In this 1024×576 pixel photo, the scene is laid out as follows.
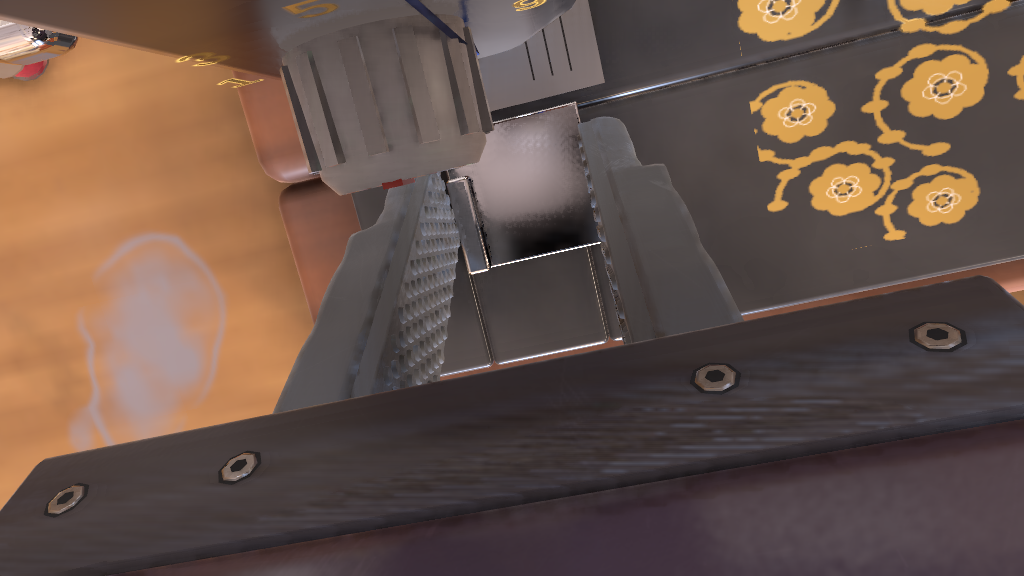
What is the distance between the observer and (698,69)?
0.593ft

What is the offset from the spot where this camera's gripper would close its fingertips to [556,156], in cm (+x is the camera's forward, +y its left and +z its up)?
(0.2, -1.1, 0.7)

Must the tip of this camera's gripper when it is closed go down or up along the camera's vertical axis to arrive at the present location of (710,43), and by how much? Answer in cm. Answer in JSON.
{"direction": "up", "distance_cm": 3.5}

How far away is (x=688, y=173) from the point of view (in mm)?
186

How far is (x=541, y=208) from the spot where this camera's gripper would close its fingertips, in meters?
0.011

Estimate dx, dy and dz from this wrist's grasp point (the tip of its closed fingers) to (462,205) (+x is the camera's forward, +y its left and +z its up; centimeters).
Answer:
(0.1, 1.4, -0.6)

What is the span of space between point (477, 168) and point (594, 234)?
3.6cm

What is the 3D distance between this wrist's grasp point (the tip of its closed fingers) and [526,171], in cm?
0.6

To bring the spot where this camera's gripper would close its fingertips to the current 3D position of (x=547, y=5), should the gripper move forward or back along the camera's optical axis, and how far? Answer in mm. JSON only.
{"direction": "back", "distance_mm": 91}

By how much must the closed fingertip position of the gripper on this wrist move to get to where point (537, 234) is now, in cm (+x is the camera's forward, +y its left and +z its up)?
(0.7, -0.6, -1.3)

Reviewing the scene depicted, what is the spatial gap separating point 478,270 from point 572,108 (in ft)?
0.162

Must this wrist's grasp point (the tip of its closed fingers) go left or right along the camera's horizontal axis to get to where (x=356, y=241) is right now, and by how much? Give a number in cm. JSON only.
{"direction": "left", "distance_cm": 3.3}

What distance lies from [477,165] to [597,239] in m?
0.038

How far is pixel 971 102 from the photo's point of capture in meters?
0.176

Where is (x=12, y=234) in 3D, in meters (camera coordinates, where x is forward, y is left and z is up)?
(0.273, 0.195, 0.021)

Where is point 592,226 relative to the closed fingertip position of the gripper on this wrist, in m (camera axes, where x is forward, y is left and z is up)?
(0.005, -0.021, -0.011)

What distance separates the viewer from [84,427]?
287mm

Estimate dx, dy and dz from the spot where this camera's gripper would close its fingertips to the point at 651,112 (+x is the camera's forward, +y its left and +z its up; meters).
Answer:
(0.000, -0.036, 0.018)

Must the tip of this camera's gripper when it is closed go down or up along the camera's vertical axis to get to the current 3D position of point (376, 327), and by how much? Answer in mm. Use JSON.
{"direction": "down", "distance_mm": 34}

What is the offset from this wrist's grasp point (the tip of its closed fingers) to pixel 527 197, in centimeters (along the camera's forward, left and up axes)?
(0.5, -0.3, -0.3)
